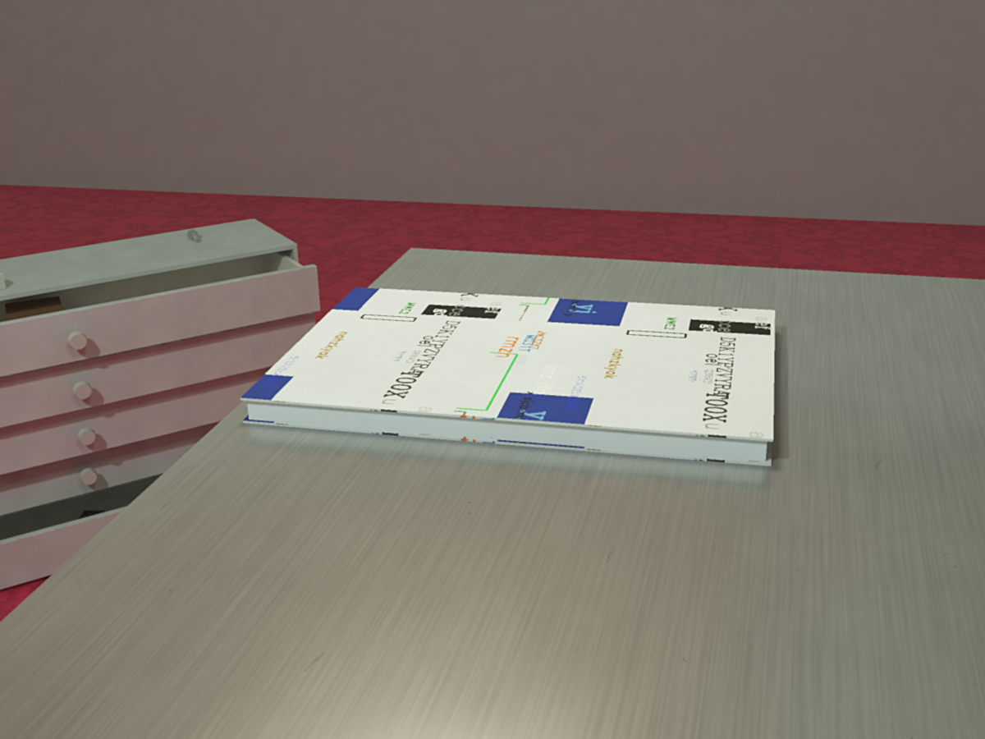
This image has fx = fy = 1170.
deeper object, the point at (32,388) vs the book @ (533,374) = point at (32,388)
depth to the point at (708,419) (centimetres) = 43.1
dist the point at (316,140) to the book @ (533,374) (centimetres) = 380.0
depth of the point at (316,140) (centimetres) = 413.1
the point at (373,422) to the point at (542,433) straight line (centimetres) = 6.6
